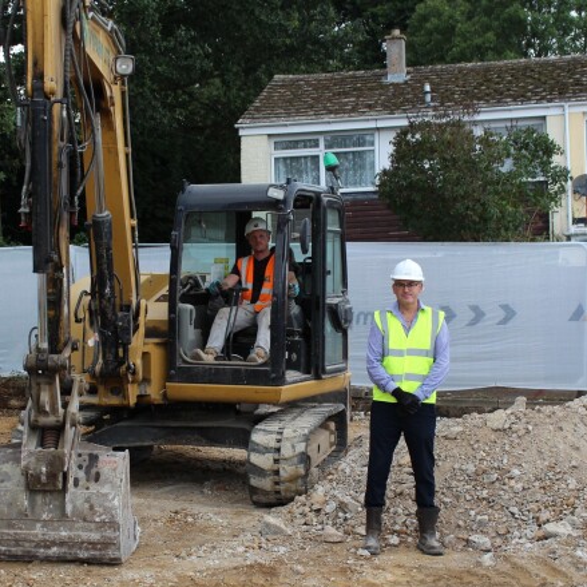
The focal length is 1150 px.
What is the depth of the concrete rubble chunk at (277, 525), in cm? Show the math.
Opposite edges: (259, 530), (291, 531)
True size ≈ 22.6 cm
Apparent size = √((291 − 259)² + (531 − 530)²) = 32 px
Distance = focal length × true size / apparent size = 1150 × 22.6 / 32 = 812.2 cm
